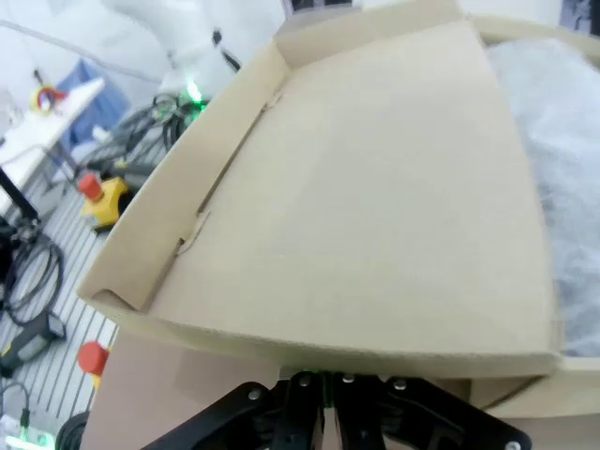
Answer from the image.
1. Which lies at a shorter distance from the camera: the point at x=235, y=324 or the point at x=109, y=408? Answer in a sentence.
Between the point at x=109, y=408 and the point at x=235, y=324, the nearer to the camera turns out to be the point at x=235, y=324.
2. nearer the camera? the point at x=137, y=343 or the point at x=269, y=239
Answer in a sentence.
Of the point at x=137, y=343 and the point at x=269, y=239, the camera is closer to the point at x=269, y=239.
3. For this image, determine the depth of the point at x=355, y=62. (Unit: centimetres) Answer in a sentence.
The point at x=355, y=62 has a depth from the camera of 29.9 cm.
